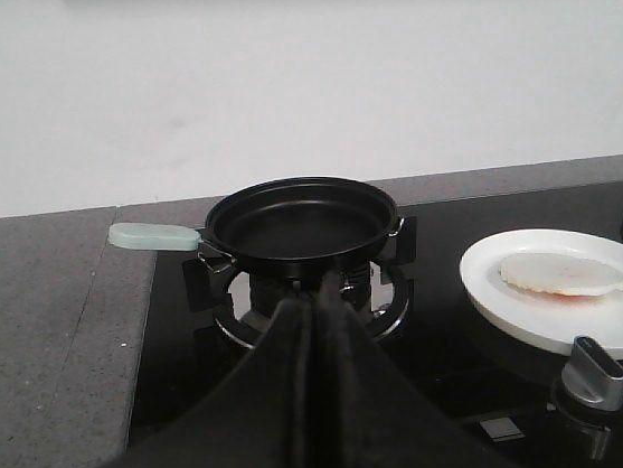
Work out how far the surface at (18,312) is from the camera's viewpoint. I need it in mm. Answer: 515 mm.
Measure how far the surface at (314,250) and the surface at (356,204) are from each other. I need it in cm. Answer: 7.4 cm.
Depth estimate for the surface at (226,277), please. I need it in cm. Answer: 50.1 cm.
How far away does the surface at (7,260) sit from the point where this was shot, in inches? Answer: 23.7 in.
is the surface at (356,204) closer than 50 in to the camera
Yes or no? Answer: Yes.
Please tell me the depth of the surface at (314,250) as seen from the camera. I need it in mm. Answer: 480 mm.
